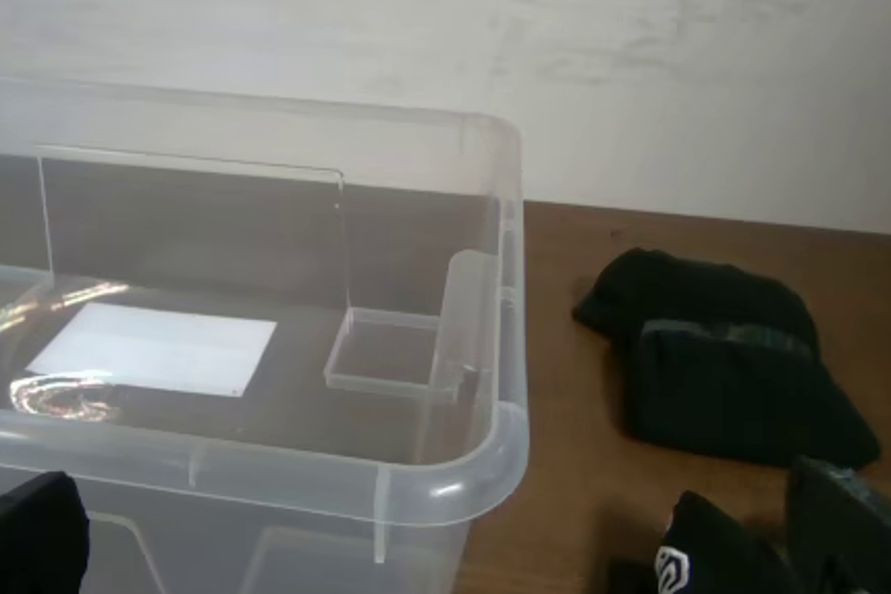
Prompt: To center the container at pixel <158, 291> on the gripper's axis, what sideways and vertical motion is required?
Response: left by 16.6 cm, down by 13.3 cm

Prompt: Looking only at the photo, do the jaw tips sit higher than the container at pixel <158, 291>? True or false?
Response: false

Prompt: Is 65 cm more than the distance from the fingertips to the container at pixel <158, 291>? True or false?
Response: true

